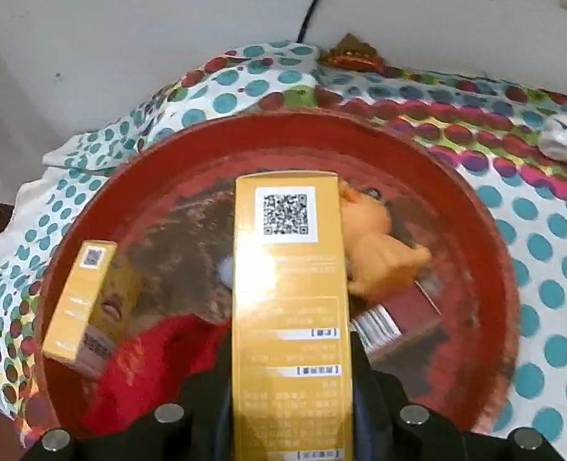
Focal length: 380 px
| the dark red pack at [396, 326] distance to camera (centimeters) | 20.5 |
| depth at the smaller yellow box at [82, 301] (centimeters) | 21.5 |
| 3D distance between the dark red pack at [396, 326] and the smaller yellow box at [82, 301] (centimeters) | 19.2 |
